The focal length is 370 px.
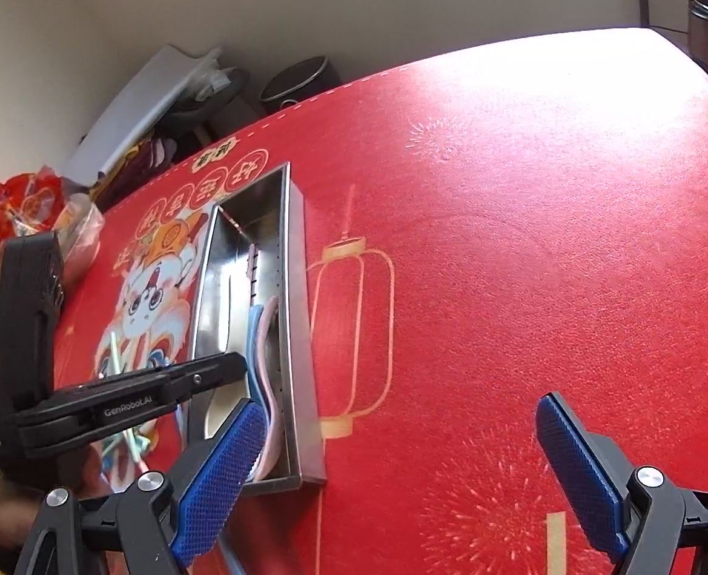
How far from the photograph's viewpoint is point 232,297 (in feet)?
1.073

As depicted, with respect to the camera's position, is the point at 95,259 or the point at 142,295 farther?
the point at 95,259

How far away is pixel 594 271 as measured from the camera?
19.6 cm

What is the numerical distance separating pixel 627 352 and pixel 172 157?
1098 millimetres

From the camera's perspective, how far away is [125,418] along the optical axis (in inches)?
5.14

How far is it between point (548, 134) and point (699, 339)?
0.209m

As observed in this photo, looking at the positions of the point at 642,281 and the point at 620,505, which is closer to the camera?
the point at 620,505

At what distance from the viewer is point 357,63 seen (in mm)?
1085

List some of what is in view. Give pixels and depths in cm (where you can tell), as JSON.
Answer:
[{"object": "red plastic bag", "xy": [40, 205]}, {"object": "red printed mat", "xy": [555, 265], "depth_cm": 21.1}, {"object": "tray", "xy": [297, 290], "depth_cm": 26.7}]

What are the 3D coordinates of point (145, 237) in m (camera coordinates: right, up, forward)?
(-0.326, 0.079, 0.516)

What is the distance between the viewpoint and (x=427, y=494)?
0.175m

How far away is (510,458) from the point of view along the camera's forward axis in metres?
0.167

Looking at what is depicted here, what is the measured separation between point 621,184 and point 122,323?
55.3 centimetres

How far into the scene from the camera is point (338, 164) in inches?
14.66

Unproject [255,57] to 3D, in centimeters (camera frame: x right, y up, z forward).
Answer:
(-35.7, 78.5, 107.7)

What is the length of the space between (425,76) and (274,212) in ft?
0.829

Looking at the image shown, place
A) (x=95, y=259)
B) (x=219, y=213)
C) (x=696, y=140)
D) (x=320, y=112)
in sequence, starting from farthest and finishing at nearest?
(x=95, y=259) > (x=320, y=112) > (x=219, y=213) > (x=696, y=140)

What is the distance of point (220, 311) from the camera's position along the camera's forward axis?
1.001 ft
